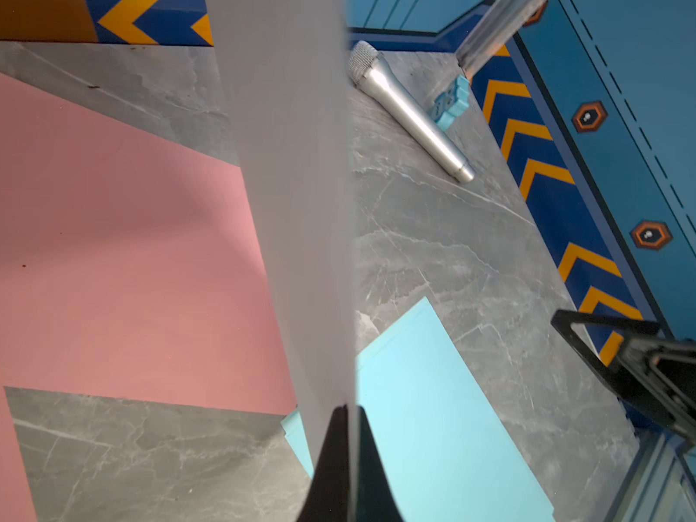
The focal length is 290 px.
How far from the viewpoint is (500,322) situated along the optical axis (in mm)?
409

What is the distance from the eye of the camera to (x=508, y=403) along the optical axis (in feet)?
1.242

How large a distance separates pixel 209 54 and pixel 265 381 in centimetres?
33.3

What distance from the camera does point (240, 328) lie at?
268 mm

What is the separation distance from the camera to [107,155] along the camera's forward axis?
25.7 cm

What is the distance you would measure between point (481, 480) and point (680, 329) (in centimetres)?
40.7

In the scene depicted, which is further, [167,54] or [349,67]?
[349,67]

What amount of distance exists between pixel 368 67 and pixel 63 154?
328 mm

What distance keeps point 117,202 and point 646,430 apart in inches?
32.00

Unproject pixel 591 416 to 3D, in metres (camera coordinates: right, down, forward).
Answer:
(0.368, 0.220, 0.440)

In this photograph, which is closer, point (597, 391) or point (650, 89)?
point (650, 89)

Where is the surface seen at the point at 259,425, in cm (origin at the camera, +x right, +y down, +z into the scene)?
(-7.6, 13.3, 25.5)

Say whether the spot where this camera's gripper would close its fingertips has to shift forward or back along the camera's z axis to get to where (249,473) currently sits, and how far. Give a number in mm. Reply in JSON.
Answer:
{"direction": "forward", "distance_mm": 147}

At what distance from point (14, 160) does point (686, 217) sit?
0.766 m

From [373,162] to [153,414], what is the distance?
33.6 centimetres

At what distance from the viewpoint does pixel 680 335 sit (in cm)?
45.3

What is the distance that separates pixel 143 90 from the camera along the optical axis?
0.931ft

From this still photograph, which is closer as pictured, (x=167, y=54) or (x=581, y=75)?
(x=167, y=54)

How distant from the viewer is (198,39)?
13.04 inches

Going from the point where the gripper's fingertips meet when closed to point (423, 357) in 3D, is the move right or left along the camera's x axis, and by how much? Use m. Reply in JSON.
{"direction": "right", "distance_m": 0.087}

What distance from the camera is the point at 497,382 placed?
38.1 cm

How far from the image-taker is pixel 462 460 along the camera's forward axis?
0.329 m

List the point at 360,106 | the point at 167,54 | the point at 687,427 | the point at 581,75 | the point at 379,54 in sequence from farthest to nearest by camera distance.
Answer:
the point at 581,75
the point at 360,106
the point at 379,54
the point at 167,54
the point at 687,427

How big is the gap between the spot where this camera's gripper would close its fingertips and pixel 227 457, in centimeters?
20.1

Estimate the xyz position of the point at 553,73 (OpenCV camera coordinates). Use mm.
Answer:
(349, -299, 488)

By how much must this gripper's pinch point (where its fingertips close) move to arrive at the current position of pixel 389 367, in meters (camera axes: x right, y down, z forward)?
(0.044, 0.060, 0.224)

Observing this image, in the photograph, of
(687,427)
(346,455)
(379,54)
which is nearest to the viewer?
(346,455)
